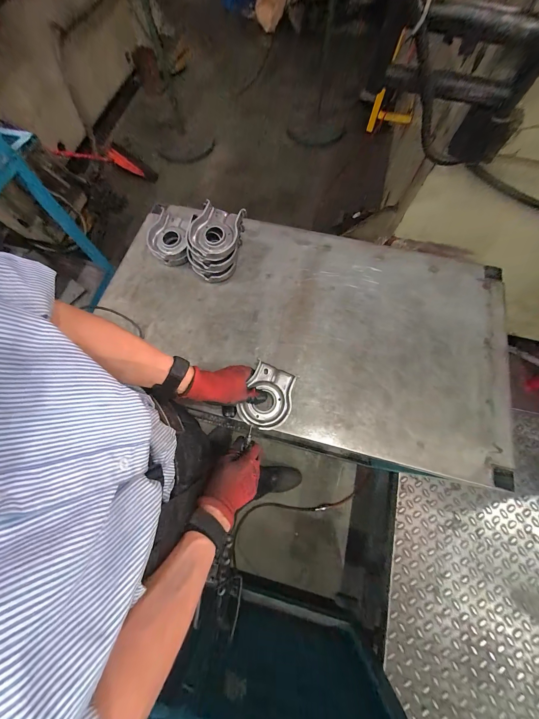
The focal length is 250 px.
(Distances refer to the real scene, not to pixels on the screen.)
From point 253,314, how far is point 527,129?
21.26 inches

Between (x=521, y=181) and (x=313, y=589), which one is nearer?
(x=521, y=181)

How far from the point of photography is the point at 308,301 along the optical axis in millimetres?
577

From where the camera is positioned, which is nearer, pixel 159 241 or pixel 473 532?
pixel 159 241

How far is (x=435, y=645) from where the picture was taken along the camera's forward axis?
2.321 ft

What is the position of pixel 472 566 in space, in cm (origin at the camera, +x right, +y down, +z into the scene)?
(62.0, 63.1, 76.7)

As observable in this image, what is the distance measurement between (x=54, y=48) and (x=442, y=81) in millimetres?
2444

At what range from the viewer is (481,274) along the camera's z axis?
604 millimetres

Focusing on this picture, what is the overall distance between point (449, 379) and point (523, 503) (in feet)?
2.331

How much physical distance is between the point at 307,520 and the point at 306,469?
0.672 ft

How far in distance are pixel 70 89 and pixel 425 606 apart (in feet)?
10.647

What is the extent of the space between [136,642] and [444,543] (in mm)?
926

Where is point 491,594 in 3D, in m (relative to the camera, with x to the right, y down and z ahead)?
(0.658, 0.697, 0.745)

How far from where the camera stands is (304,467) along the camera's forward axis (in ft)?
3.719

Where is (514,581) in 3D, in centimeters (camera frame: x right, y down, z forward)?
(73.2, 66.1, 74.9)

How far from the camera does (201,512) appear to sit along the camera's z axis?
359 mm

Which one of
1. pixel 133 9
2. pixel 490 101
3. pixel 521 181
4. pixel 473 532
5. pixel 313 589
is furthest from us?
pixel 133 9

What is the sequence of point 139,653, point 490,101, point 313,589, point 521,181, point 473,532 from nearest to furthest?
1. point 139,653
2. point 490,101
3. point 521,181
4. point 473,532
5. point 313,589

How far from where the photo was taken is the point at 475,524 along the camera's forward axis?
0.806 m

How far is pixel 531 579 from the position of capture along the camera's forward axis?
749 millimetres

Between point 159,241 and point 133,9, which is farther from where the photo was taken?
point 133,9

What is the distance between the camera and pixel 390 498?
1.042m

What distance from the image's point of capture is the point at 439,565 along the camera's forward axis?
2.537 feet
